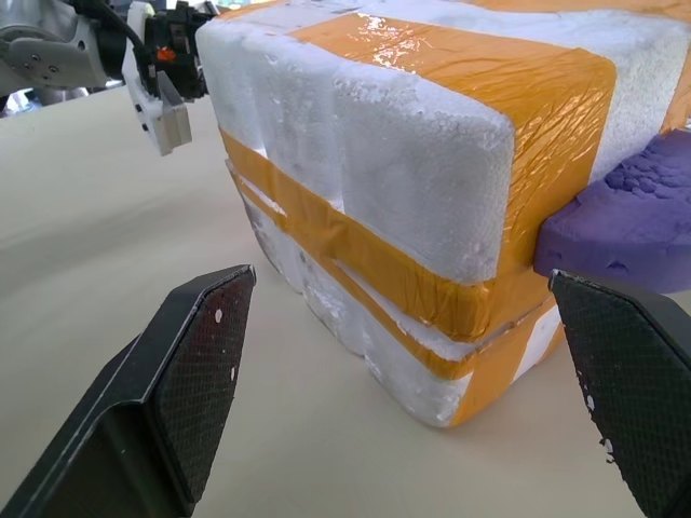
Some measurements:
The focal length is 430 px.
Operator: What's the extra depth of the point at (x=72, y=26) beyond the point at (x=617, y=410)? I need it in mm.
Robot: 265 mm.
Operator: Which is more close to camera, the point at (x=105, y=57) or the point at (x=621, y=430)?
Robot: The point at (x=621, y=430).
Operator: Is the gap between the camera and the point at (x=599, y=298) smaller than 100 mm? (Y/N)
Robot: Y.
Operator: distance camera the point at (x=663, y=493)
I need it in mm.
Robot: 65 mm.
Operator: The point at (x=166, y=393) — depth? I need it in mm.
Robot: 60 mm.
Operator: From the point at (x=599, y=298), how far is the point at (x=105, y=57)? I need it in mm.
Robot: 408 mm.
Operator: Based on this photo, what's the distance between the point at (x=166, y=393) and the point at (x=617, y=410)? I need it in mm.
Robot: 76 mm.
